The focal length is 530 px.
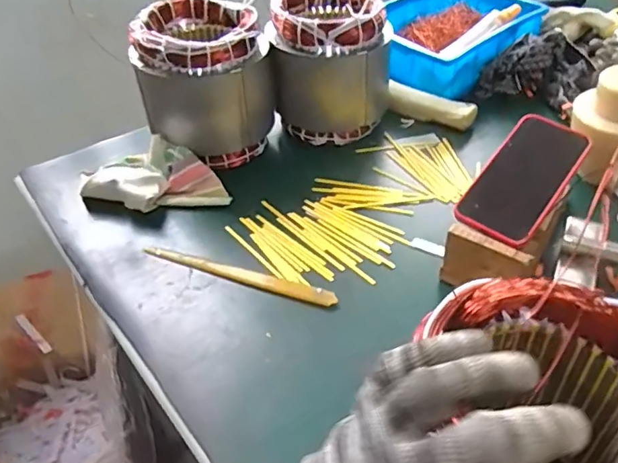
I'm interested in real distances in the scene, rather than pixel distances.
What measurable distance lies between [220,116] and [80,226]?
199 mm

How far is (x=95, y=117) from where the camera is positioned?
148.6cm

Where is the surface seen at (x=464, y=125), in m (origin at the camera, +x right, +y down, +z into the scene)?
(0.211, -0.144, 0.704)

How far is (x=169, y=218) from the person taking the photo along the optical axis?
0.616m

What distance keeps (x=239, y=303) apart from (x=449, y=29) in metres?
0.569

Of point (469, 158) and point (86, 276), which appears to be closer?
point (86, 276)

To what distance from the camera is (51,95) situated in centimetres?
142.4

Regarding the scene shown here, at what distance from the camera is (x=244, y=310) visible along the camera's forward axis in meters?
0.508

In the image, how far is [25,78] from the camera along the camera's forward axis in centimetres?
136.3

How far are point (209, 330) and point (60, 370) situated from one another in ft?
2.191

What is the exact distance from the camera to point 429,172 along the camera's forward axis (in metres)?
0.651

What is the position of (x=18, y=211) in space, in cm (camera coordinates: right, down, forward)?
(-66.1, -4.6, 128.4)

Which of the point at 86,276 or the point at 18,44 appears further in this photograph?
the point at 18,44

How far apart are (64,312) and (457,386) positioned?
97.9 centimetres

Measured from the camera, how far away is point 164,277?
1.793 ft

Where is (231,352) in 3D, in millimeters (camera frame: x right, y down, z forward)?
(-68, 107, 478)

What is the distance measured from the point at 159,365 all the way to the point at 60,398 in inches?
26.87

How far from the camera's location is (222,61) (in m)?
0.586

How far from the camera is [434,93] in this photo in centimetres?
74.9

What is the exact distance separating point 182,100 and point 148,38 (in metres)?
0.076

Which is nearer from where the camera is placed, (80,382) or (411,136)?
(411,136)

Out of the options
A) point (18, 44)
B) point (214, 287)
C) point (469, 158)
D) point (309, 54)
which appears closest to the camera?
point (214, 287)

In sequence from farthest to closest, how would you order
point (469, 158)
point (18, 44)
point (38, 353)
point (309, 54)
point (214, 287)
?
point (18, 44) > point (38, 353) > point (469, 158) > point (309, 54) > point (214, 287)
